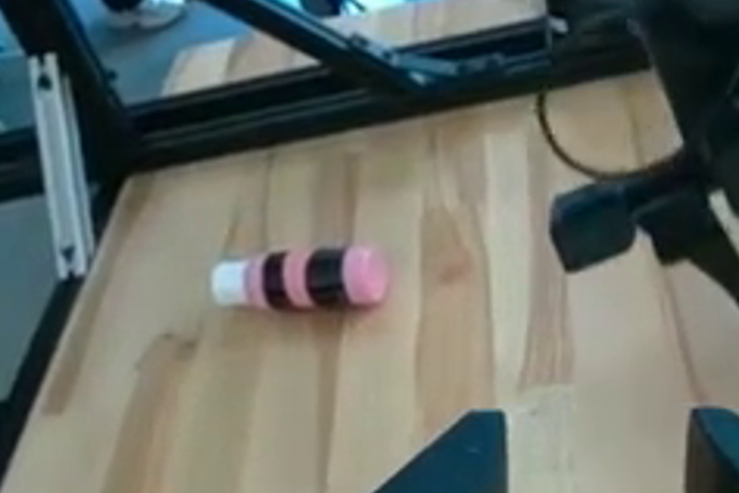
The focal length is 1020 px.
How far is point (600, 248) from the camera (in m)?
0.391
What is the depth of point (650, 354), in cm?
52.3
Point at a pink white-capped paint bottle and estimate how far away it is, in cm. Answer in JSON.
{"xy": [288, 279], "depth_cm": 58.3}
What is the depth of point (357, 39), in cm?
70.9
